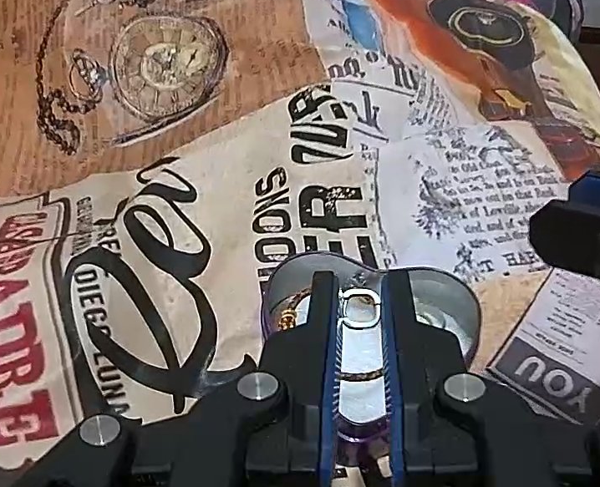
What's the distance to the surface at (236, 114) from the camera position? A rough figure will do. 17 in
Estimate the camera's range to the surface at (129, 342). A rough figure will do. 10 in
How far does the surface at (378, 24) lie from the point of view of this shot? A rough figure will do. 23 in
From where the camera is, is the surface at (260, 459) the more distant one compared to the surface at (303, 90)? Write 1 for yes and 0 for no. 0
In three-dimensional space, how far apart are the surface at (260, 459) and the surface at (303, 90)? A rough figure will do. 14 in
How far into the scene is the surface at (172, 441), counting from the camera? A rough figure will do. 3 in
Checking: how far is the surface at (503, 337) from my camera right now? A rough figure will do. 10 in
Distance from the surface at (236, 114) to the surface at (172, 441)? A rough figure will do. 15 in
